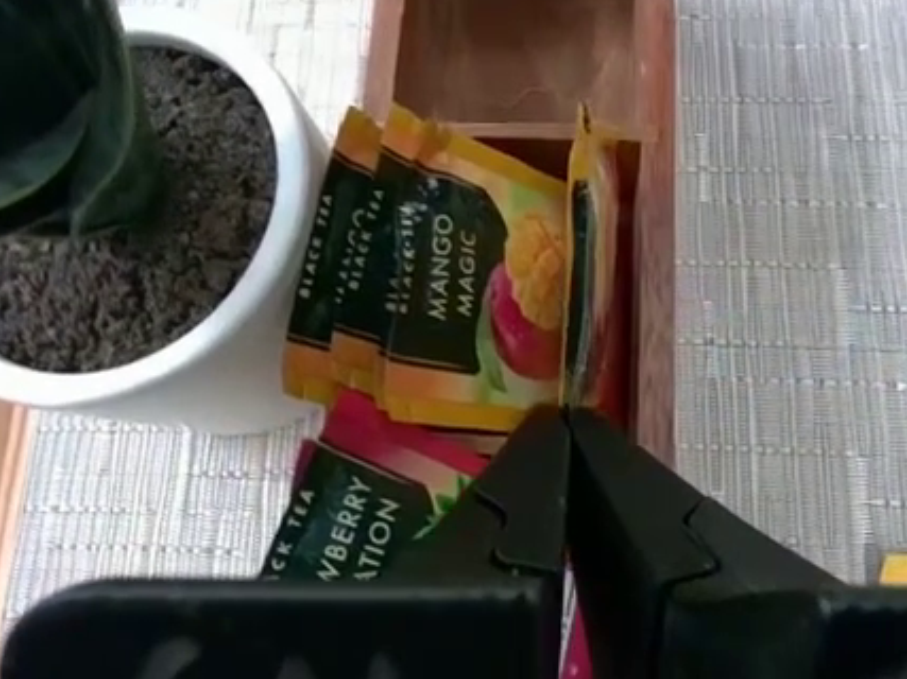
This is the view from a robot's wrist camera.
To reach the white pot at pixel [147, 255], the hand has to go left.
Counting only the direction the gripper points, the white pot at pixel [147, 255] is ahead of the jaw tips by 4.8 cm.
